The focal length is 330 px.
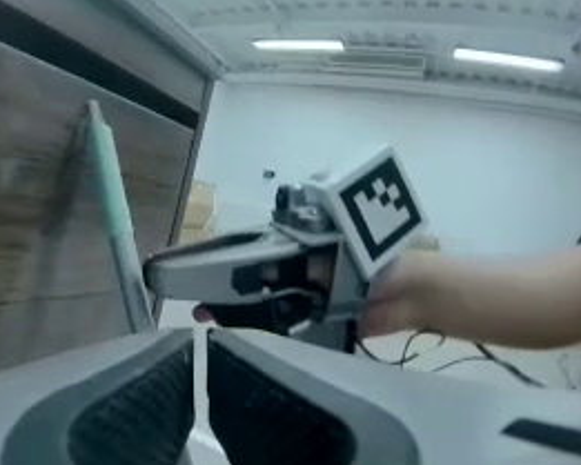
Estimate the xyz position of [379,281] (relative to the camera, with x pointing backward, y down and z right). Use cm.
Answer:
(-25.1, 3.5, 6.4)

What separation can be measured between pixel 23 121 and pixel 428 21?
3904mm

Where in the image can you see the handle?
[112, 210]

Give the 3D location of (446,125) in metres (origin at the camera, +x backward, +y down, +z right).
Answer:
(-4.483, -1.371, 2.189)

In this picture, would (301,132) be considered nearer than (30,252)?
No

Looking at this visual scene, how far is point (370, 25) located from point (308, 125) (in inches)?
74.62

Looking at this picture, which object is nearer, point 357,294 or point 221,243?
point 357,294

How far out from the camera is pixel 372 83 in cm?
439.9

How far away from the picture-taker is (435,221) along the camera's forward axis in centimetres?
459.3

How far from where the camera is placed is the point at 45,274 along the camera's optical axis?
256mm

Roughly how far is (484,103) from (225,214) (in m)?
3.99

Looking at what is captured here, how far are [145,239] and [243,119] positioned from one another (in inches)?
205.14

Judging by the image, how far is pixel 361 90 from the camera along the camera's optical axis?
4.75 meters

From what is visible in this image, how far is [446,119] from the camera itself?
176.31 inches

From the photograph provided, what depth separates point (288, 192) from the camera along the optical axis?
0.921 ft

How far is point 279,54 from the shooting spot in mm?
4615

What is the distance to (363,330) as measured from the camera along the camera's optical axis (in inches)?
10.64

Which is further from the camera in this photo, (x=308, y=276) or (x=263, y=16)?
(x=263, y=16)
